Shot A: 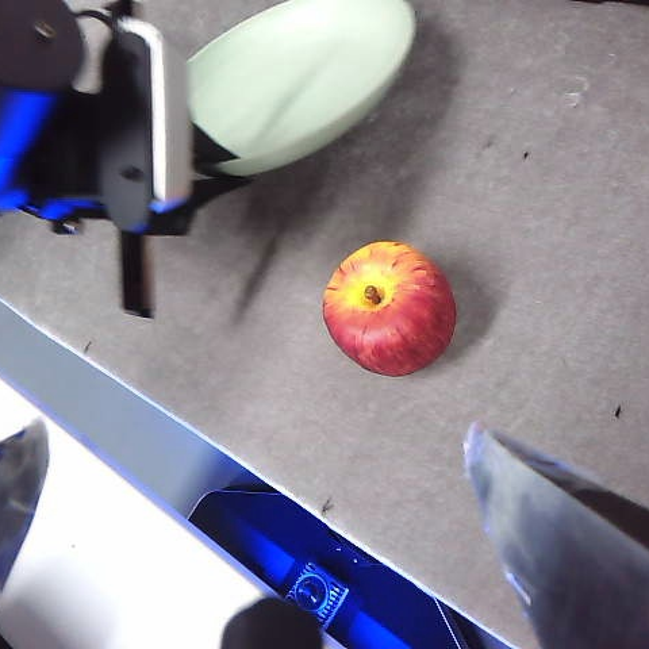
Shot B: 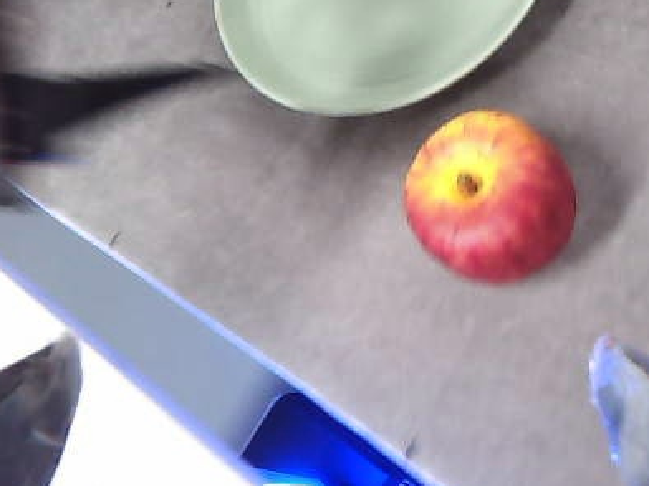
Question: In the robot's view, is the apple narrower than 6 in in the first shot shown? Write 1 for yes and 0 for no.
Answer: 1

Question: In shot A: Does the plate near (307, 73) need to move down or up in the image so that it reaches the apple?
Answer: Down

